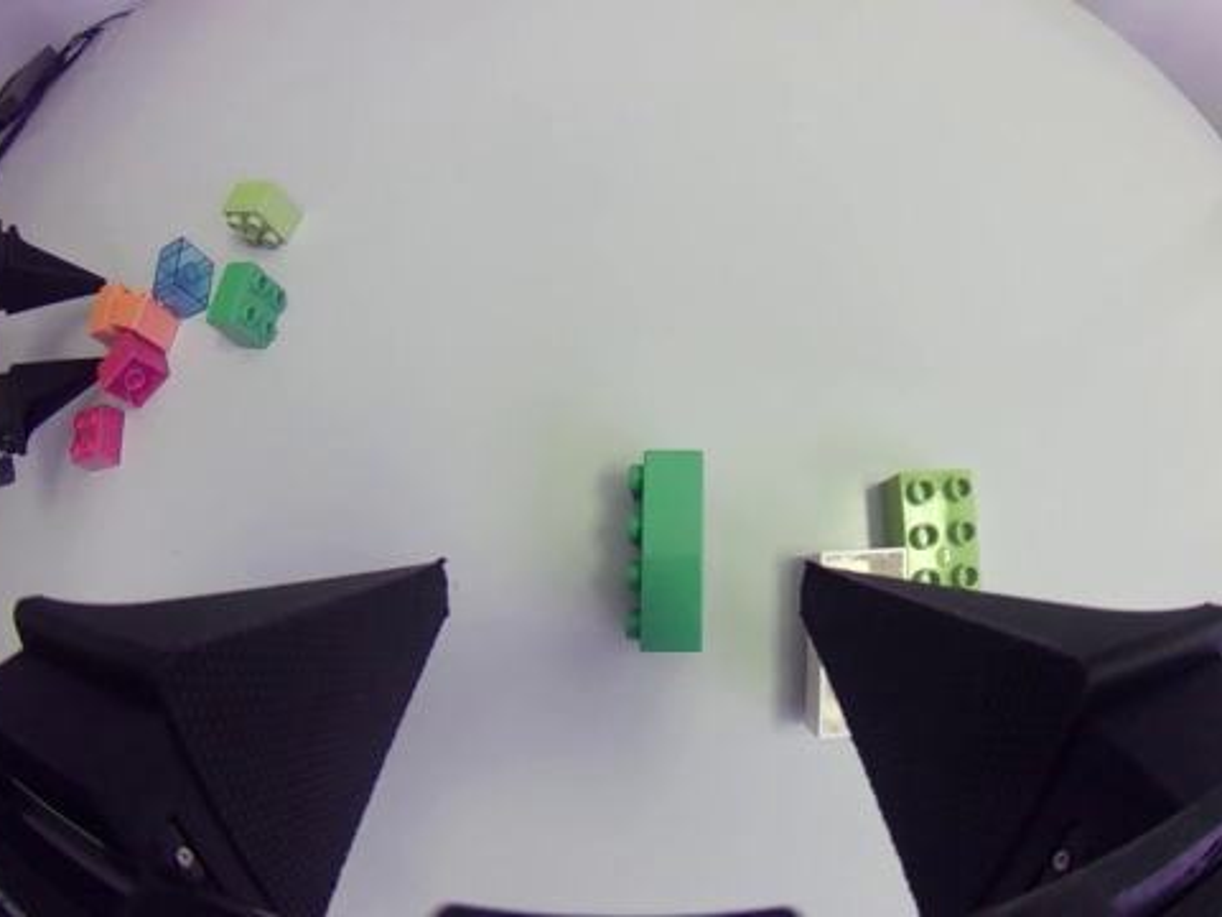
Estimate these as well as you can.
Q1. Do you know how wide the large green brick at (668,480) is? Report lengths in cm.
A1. The large green brick at (668,480): about 1.8 centimeters.

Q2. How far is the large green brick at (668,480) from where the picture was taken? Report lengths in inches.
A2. Roughly 7.0 inches.

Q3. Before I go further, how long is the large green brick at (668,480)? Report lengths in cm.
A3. 6.1 centimeters.

